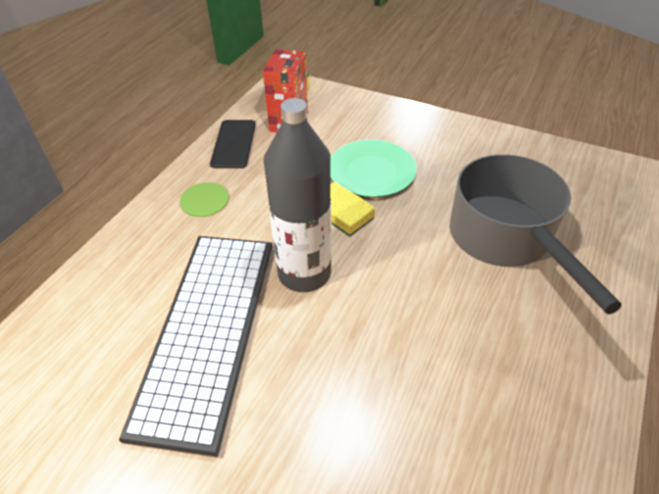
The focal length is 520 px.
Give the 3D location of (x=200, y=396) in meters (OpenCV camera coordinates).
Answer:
(-0.171, 0.199, 0.688)

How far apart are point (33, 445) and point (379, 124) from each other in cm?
84.4

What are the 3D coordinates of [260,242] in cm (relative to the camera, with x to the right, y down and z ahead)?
(-11.6, -0.7, 87.6)

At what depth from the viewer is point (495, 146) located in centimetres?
106.4

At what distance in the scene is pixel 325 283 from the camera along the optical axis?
0.832 meters

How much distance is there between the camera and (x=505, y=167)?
91.2 centimetres

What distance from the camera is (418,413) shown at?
693mm

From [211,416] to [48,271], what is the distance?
1544mm

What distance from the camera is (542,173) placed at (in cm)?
88.6

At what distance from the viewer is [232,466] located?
64.5 cm

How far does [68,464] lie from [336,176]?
632mm

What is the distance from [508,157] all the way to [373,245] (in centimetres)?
27.0

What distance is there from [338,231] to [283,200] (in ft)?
0.802

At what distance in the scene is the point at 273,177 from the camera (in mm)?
662

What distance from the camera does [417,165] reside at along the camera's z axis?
3.373ft

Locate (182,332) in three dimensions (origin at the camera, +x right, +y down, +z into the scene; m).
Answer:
(-0.214, 0.125, 0.754)

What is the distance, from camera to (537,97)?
8.687 feet

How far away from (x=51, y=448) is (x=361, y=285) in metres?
0.486
